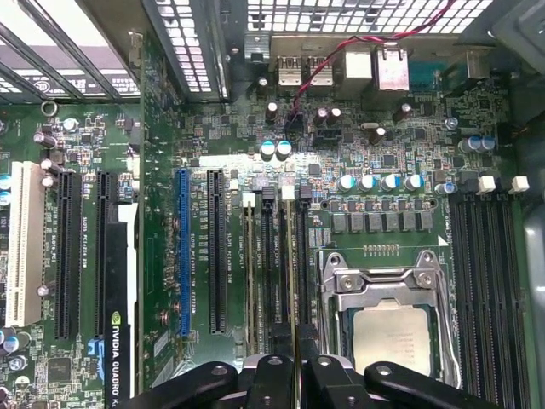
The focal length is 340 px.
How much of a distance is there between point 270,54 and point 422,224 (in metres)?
0.129

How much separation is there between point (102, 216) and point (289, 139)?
114 millimetres

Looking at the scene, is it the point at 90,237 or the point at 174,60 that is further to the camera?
the point at 90,237

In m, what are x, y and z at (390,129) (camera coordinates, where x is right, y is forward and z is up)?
(0.073, 0.207, 0.049)

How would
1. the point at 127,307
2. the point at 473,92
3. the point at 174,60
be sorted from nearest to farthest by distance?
1. the point at 127,307
2. the point at 174,60
3. the point at 473,92

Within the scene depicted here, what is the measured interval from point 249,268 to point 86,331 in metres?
0.096

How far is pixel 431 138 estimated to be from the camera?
0.681 feet

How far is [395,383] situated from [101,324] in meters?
0.152

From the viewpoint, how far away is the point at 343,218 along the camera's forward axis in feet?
0.633

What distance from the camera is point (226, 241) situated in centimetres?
19.3

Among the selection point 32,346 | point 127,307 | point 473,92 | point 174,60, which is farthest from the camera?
point 473,92

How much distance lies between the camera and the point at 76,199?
187 millimetres

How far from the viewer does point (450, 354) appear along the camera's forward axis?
0.192 m

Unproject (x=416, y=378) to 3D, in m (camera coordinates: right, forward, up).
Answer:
(0.045, 0.102, -0.052)

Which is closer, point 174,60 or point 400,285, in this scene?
point 174,60

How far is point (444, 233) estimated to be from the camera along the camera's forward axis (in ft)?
0.661

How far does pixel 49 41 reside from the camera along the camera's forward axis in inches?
5.48

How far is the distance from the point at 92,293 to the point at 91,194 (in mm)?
56

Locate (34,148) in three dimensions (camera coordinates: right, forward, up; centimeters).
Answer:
(-13.6, 19.2, 3.5)

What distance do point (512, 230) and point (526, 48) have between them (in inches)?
3.98

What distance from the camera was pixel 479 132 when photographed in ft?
0.689

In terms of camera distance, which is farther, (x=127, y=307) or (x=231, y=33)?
(x=231, y=33)

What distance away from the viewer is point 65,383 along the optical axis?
18.1 centimetres
